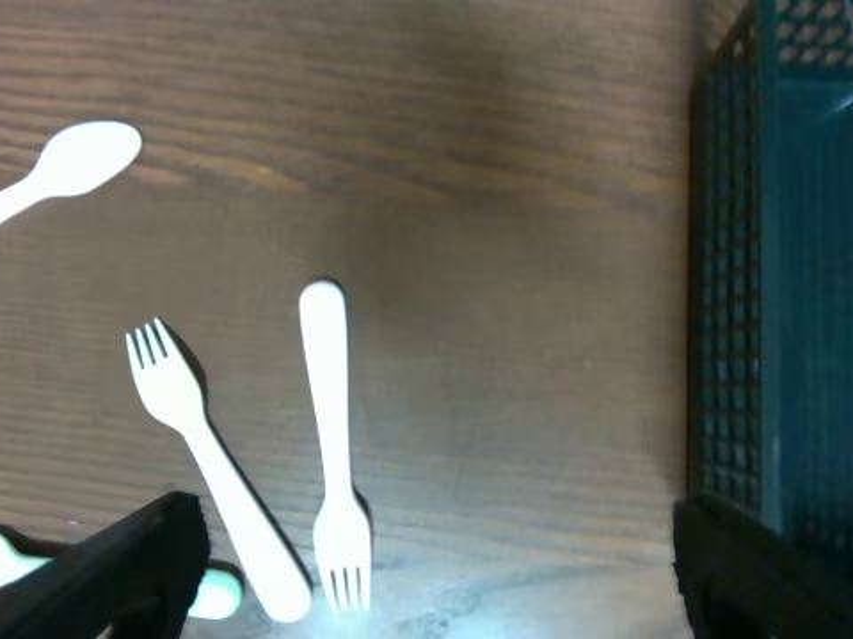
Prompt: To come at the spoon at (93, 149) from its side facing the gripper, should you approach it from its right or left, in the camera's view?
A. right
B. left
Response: A

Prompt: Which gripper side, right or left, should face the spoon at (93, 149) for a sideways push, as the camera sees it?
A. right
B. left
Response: B

